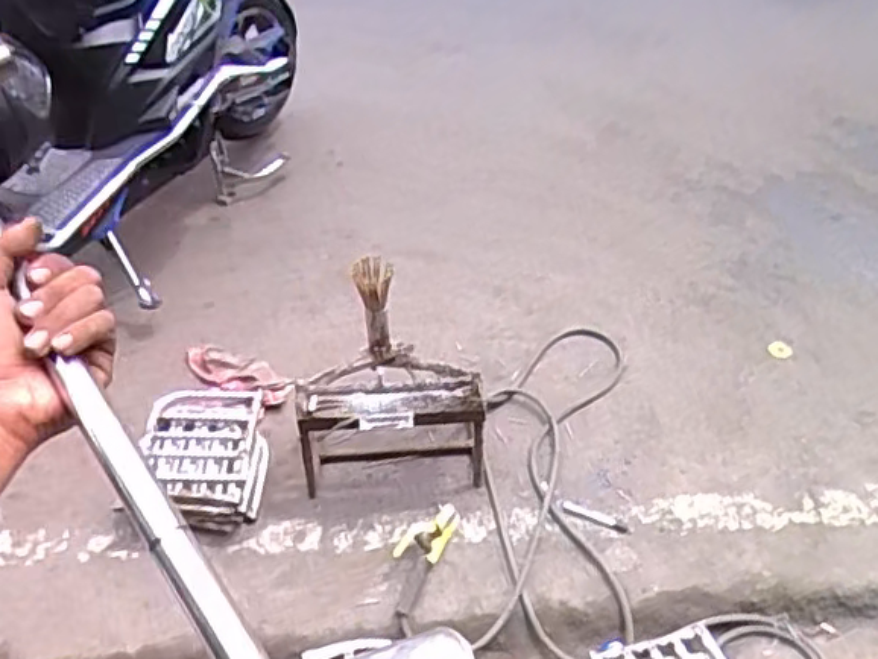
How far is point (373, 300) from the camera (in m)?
1.804
